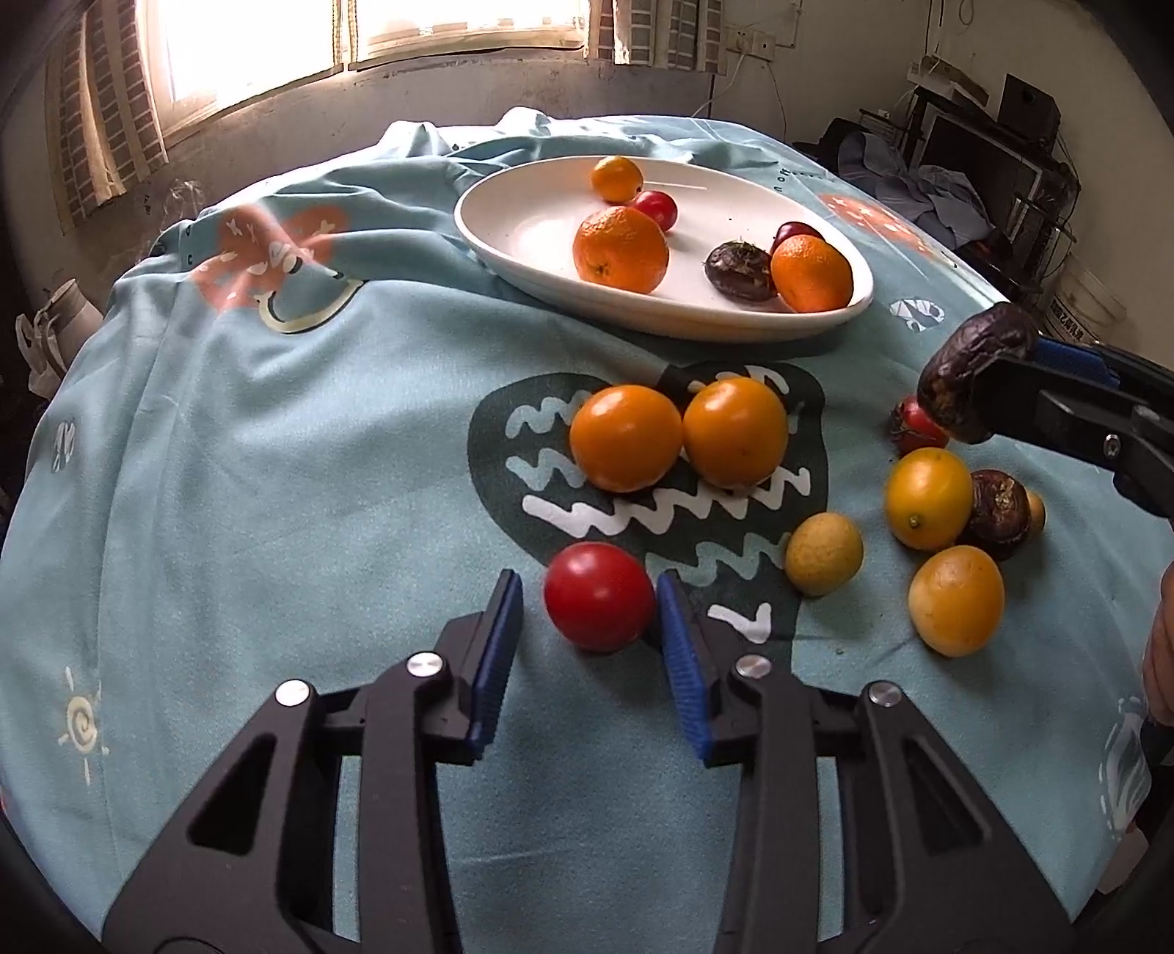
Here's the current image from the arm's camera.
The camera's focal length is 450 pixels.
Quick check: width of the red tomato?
approximately 2.8 cm
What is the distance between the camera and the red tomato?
approximately 10.7 cm
